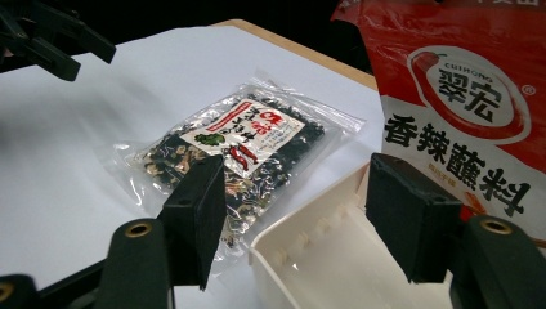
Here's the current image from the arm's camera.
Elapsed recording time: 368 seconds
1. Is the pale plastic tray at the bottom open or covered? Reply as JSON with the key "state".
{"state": "open"}
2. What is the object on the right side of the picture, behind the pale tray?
A red and white printed food packet
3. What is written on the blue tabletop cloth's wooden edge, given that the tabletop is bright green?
The tabletop is white, not bright green, and no writing is visible on its wooden edge.
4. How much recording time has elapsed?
The elapsed recording time is 368 seconds.
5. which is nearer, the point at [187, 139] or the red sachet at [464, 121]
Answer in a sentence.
Between the point at [187, 139] and the red sachet at [464, 121], the one that comes first in depth is the red sachet at [464, 121].
